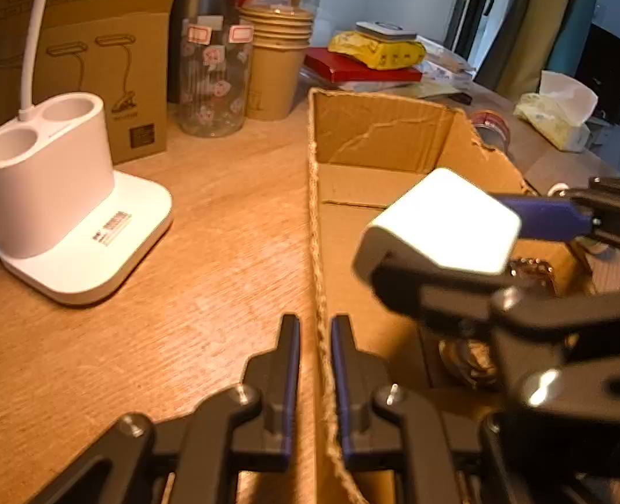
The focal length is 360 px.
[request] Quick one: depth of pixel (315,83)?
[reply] Its depth is about 43.8 cm.
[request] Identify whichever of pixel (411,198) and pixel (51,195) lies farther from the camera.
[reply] Pixel (51,195) lies farther out.
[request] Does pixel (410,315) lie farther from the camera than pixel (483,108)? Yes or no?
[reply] no
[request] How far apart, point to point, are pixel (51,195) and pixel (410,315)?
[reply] 17.9 cm or so.
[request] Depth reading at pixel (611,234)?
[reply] Approximately 9.9 cm.
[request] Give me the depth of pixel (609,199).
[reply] Roughly 9.8 cm.
